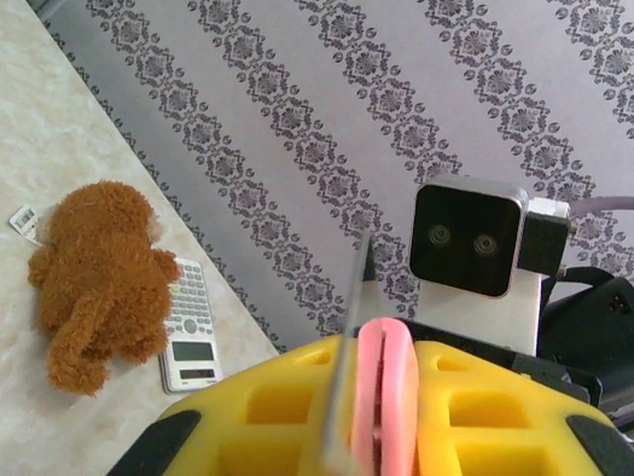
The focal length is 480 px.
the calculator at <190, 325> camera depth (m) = 0.575
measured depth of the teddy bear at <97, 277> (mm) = 432
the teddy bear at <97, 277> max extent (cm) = 18.2
